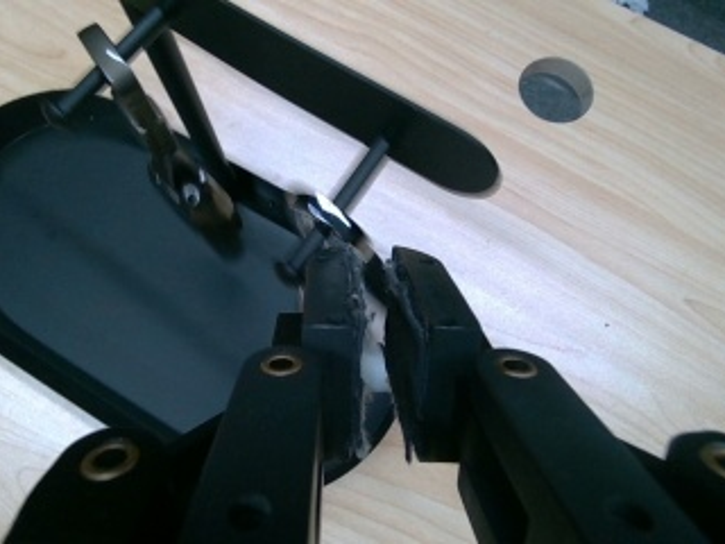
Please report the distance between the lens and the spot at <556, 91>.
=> 13.4 in
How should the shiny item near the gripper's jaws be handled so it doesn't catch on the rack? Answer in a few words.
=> Move it slowly along the peg.
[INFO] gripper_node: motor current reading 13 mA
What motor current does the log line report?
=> The log line reports a motor current of 13 mA.
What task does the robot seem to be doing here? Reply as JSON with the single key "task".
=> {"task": "hanging a shiny item on a black rack or taking it off"}
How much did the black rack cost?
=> I can't tell the rack's price from the photo.
